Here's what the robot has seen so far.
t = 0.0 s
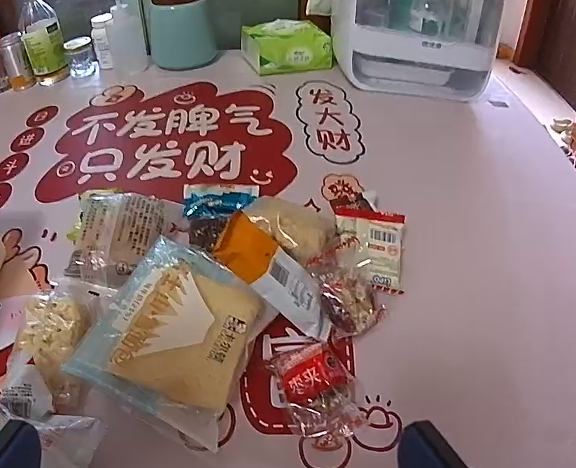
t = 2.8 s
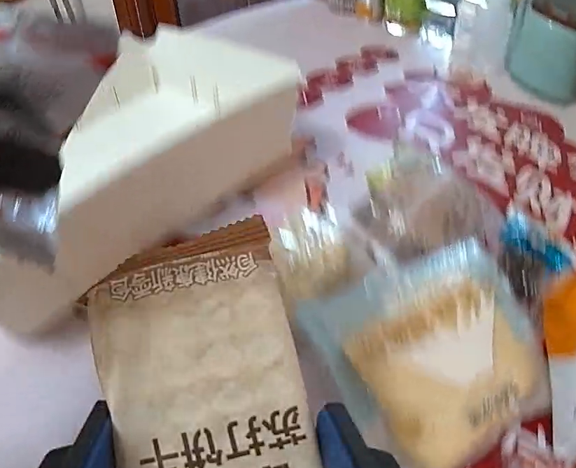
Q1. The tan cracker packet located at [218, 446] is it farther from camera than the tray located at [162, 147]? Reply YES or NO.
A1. NO

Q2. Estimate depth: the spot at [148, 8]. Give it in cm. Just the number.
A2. 119.5

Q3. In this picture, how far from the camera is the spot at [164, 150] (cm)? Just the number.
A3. 26.7

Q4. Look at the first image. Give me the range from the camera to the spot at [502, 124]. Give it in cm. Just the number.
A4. 62.8

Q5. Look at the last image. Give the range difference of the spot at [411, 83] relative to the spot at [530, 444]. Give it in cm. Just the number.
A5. 30.6

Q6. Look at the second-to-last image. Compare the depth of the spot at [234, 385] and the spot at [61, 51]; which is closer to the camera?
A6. spot at [234, 385]

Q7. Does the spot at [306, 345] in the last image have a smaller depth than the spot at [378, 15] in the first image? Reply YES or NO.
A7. YES

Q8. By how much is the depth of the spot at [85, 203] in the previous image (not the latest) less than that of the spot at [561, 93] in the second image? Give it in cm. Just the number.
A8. 14.6

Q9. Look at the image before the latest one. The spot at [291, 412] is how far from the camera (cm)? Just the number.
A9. 30.2

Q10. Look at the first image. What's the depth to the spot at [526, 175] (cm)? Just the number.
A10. 53.7

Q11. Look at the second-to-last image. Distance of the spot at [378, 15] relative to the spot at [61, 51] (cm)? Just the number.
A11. 53.8

